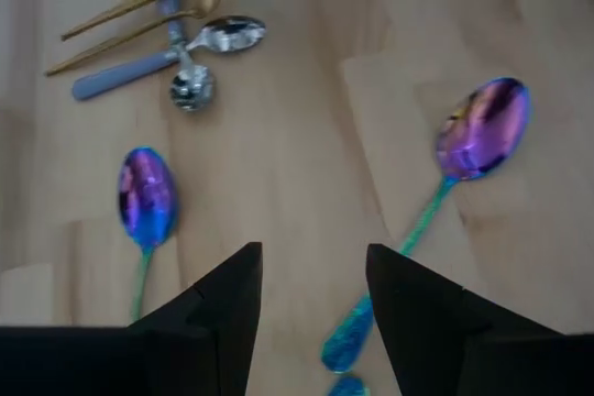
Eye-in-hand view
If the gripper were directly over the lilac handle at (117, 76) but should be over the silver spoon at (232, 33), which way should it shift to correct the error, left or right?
right

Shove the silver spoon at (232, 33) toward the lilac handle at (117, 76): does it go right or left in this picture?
left

